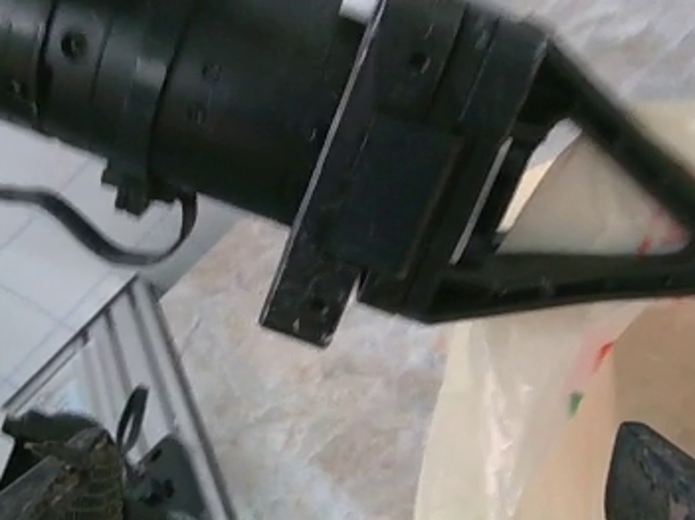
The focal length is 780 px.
Comparing point [177, 343] and point [353, 171], the smaller distance from the camera belongs to point [353, 171].
In this image, the depth of point [628, 289] is roughly 17.4 cm.
Along the camera's viewing axis, point [529, 256] is 17.6 cm out.
In the real scene, point [177, 343] and point [353, 20] are separated by 51.8 cm, point to point.
